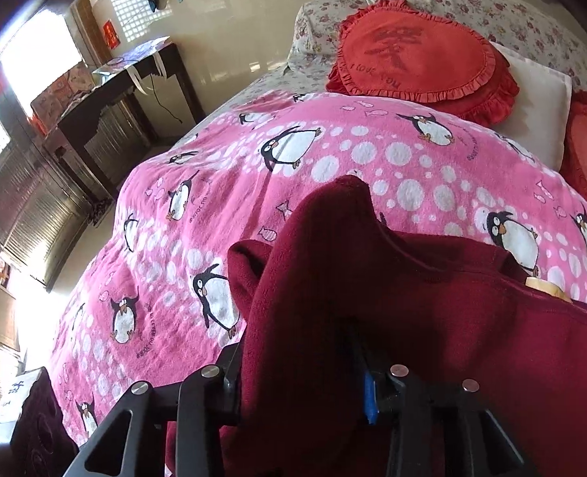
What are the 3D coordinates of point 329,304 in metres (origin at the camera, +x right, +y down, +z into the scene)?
(0.014, 0.026, 0.094)

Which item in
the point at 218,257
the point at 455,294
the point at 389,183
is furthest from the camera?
the point at 218,257

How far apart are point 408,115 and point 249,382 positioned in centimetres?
22.3

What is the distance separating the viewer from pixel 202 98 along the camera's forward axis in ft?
4.402

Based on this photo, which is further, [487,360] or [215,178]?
[215,178]

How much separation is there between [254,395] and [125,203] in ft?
1.055

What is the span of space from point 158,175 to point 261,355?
27.7cm

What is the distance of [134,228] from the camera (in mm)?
257

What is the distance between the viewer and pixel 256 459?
2.40 inches

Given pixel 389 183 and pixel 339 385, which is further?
pixel 389 183

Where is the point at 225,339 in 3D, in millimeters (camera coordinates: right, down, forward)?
(-50, 72, 161)

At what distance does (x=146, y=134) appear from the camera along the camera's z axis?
5.917 feet

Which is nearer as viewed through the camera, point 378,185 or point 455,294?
point 455,294

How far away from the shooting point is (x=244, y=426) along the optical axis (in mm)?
62

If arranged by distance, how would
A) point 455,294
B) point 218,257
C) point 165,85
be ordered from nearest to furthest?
point 455,294 < point 218,257 < point 165,85

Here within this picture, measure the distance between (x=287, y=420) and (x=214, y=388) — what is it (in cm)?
3.0

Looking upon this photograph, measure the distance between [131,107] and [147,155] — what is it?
0.502 metres

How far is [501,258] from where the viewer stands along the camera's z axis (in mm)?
98

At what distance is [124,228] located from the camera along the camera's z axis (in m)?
0.276

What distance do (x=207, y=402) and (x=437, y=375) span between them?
98mm

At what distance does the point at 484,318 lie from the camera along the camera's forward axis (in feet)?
0.266

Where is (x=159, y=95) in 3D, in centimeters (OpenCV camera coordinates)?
(-98.5, -108.5, 138.2)

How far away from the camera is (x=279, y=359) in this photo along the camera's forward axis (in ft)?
0.248
